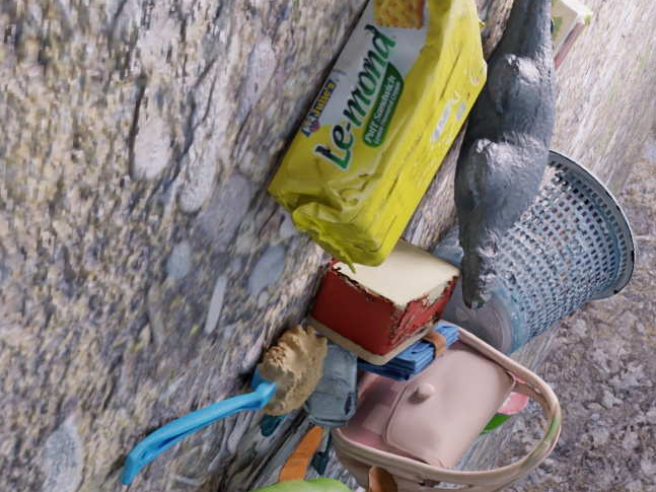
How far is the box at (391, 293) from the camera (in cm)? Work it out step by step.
Opposite edges: (412, 243), (356, 355)
Actual span across the view ≈ 11.8 cm
Span in the image = √((412 - 356)² + (355 - 243)²) = 125 px
Focal length ≈ 930 px
Distance = focal length × actual span / span in the image = 930 × 11.8 / 125 = 87.8 cm
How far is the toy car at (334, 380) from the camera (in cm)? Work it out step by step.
Opposite edges: (350, 351), (320, 425)
Actual span across the view ≈ 7.6 cm
Span in the image = √((350 - 320)² + (425 - 351)²) = 80 px
Distance = focal length × actual span / span in the image = 930 × 7.6 / 80 = 88.3 cm
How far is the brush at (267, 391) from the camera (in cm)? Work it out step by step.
Opposite edges: (125, 485), (320, 336)
Actual span across the view ≈ 19.4 cm
Span in the image = √((320 - 125)² + (485 - 336)²) = 245 px
Distance = focal length × actual span / span in the image = 930 × 19.4 / 245 = 73.6 cm
